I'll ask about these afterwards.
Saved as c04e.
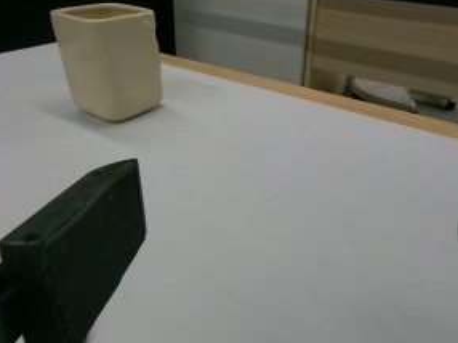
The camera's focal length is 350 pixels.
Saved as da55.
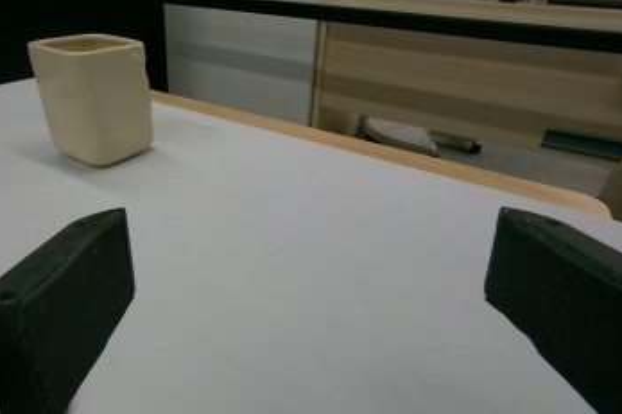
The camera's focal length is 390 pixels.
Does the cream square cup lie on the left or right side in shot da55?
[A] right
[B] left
B
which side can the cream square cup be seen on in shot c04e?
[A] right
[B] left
B
